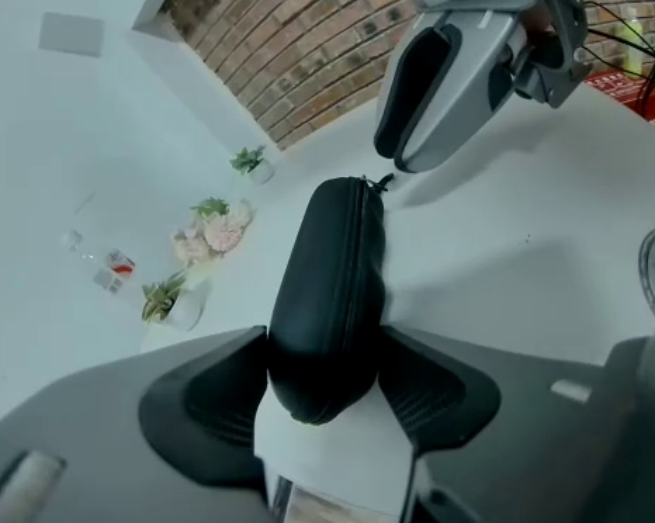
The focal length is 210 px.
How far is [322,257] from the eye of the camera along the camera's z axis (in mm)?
115

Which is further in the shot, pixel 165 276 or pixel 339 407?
pixel 165 276

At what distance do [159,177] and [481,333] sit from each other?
741 millimetres

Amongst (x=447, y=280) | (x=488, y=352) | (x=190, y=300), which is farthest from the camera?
(x=190, y=300)

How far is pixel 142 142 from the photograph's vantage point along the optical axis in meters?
0.437

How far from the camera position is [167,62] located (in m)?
0.366

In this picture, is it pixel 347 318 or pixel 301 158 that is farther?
pixel 301 158

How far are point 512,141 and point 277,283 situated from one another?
0.264 metres

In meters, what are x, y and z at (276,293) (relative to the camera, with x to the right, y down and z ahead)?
(-0.052, 0.033, 0.213)

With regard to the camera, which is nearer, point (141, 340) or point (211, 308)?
point (211, 308)

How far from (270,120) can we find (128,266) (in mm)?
640

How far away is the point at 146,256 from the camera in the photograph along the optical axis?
0.456 meters

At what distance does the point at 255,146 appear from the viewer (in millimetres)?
638

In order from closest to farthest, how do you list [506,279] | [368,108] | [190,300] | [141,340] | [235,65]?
[506,279] → [190,300] → [368,108] → [141,340] → [235,65]

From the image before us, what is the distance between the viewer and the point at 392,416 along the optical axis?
10.0 centimetres

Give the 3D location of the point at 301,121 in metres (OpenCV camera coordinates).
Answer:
(-0.088, -0.472, 0.620)

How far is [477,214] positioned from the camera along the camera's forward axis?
129 mm

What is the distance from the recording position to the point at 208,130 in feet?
1.642

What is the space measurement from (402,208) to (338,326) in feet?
0.395

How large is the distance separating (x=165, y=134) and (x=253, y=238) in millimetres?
558

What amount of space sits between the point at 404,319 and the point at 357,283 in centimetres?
4.2

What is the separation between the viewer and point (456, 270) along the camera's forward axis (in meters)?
0.122

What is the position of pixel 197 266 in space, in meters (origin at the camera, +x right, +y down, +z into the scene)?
(-0.242, 0.014, 0.361)
